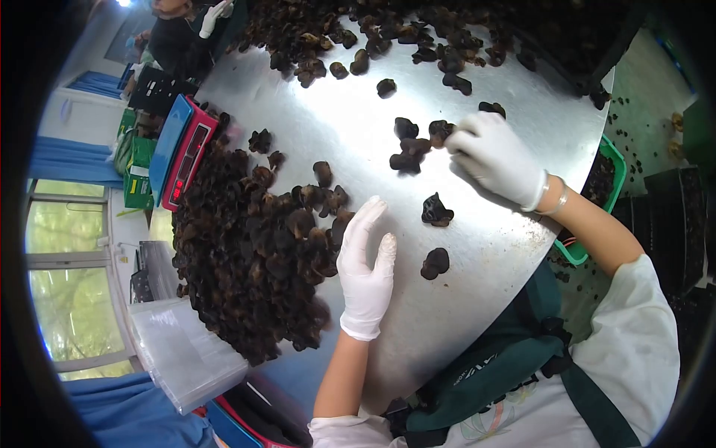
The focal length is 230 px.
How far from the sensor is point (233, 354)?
15.85 inches

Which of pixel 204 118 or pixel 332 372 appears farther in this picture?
pixel 204 118

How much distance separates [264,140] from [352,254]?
315mm

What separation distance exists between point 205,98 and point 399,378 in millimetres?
958

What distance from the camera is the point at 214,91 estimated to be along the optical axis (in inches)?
19.94

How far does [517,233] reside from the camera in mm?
263

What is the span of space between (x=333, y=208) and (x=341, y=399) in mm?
283

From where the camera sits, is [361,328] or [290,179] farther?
[290,179]

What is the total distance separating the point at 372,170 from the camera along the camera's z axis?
33.2 cm

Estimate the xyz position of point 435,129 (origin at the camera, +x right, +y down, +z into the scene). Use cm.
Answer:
(8.5, -13.8, 29.2)

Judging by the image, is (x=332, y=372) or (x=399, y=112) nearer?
(x=332, y=372)

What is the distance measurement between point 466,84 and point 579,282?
120.9 cm

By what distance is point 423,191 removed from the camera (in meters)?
0.309

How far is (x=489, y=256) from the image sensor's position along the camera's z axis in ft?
0.907

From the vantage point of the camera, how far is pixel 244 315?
1.233 feet

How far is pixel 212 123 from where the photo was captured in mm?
433

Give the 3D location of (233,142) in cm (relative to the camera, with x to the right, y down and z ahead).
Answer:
(-33.6, -20.4, 44.5)

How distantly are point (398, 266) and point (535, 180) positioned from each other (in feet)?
0.698

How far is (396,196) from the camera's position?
321 millimetres

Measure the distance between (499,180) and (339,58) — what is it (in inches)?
14.59

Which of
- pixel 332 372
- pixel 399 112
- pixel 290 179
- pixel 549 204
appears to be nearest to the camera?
pixel 549 204

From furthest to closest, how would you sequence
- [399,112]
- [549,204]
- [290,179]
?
[290,179], [399,112], [549,204]

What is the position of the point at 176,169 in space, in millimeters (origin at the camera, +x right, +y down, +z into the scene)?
(-535, -156, 428)
